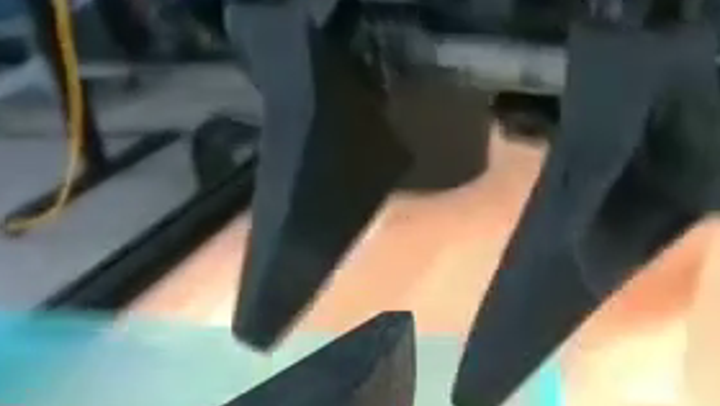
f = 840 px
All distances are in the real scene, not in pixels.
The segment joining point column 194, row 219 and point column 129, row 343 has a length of 8.6 inches.
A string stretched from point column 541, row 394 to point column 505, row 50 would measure 3.9 inches.
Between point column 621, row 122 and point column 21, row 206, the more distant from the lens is point column 21, row 206.
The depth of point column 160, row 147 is 133.9 inches.
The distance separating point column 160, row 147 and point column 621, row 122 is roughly 131.7 inches.
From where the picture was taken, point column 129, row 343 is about 12.2 inches away.
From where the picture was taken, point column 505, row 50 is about 7.7 inches away.
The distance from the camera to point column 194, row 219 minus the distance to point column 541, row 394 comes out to 11.5 inches.
